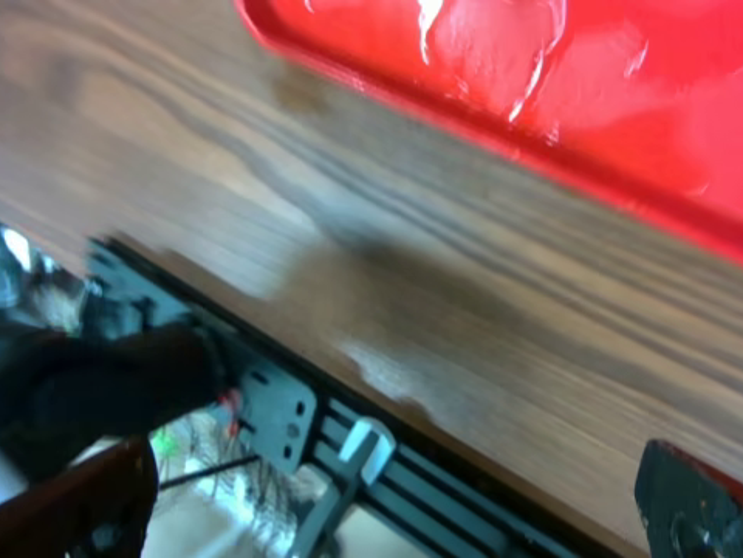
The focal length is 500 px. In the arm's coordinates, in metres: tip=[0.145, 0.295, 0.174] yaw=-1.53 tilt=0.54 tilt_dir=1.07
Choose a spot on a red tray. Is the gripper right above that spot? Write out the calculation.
Red tray: at (698, 107)
Going straight down, the gripper lands at: (561, 296)
Offset right in the picture ~ 0.052 m
Offset up in the picture ~ 0.086 m
Picture right, in the arm's axes = (cos(yaw), sin(yaw)) = (cos(-1.53), sin(-1.53)) = (0.041, -0.999)
Picture up, in the arm's axes = (-sin(yaw), cos(yaw)) = (0.999, 0.041)
Move = offset right * picture right + offset up * picture up = 0.052 * (0.041, -0.999) + 0.086 * (0.999, 0.041) = (0.088, -0.048) m
Goal = tip + move = (0.145, 0.295) + (0.088, -0.048) = (0.233, 0.247) m
Distance to move = sqrt(0.088**2 + (-0.048)**2) = 0.100 m
Lined up (within 0.02 m)? 0.100 >= 0.02, so no
